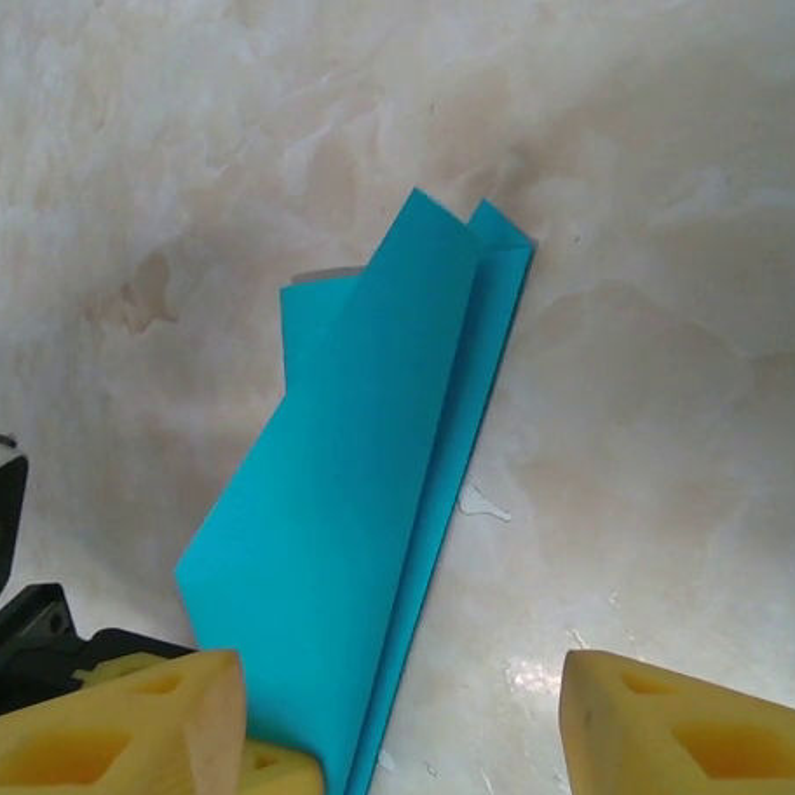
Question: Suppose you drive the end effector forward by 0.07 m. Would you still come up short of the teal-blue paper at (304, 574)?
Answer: no

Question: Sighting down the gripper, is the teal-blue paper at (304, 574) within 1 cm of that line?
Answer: no

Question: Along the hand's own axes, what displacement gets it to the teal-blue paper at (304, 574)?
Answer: left 0.021 m, down 0.020 m, forward 0.050 m

